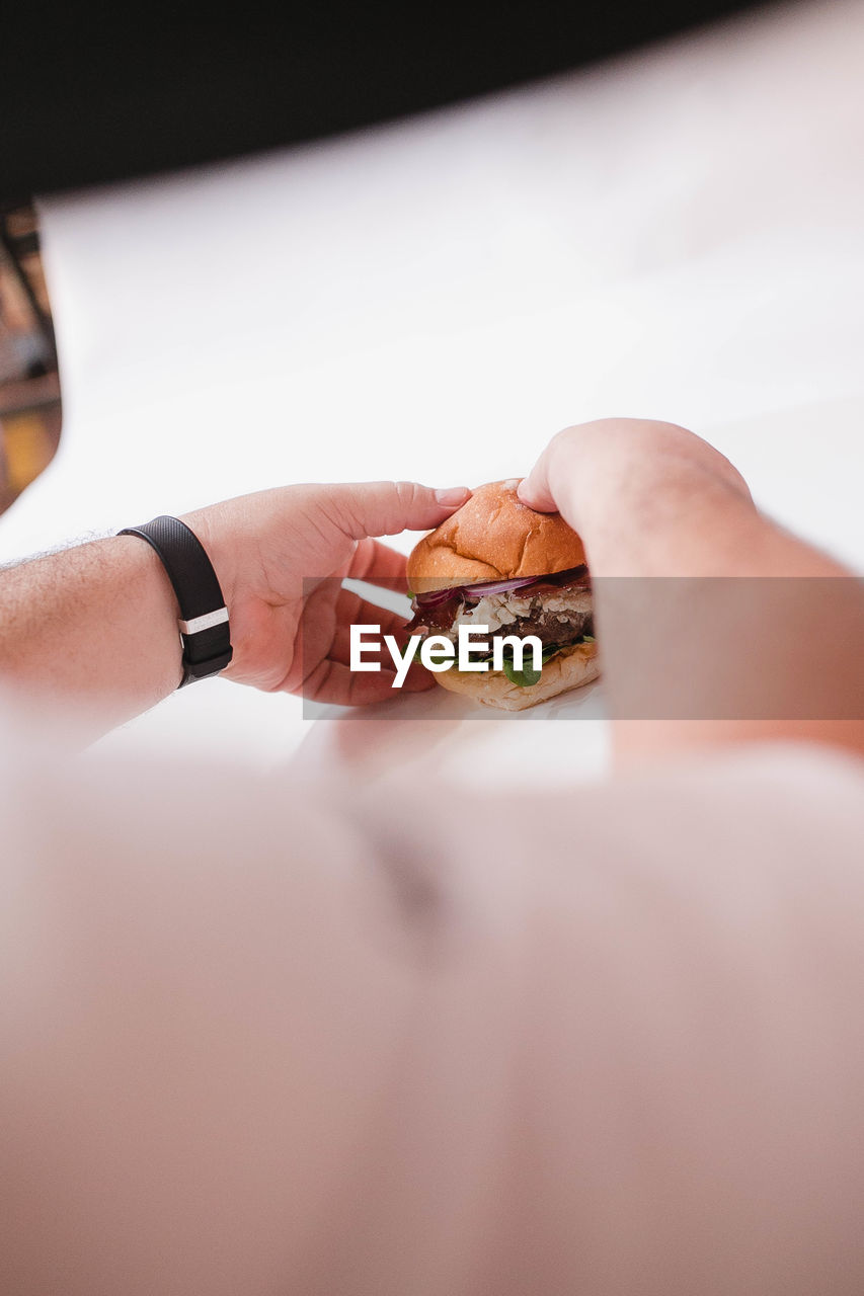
> Could you tell me how far apart the black wristband at (190, 596) and the top bun at (493, 542) really are, in cm? No need to be exact.
13 centimetres
> distance camera the black wristband
Use cm. No need to be exact.
39 centimetres
> Distance, the slider burger at (506, 596) to the bottom bun at (519, 698), in cm? No need to be exact.
4 centimetres
> How far does the camera sit from the top bun at (493, 542), in cm? No need to be exact.
40 centimetres
> Next, the distance between the surface at (622, 367) and the surface at (843, 263). Use cm. No need to be exact.
13 centimetres
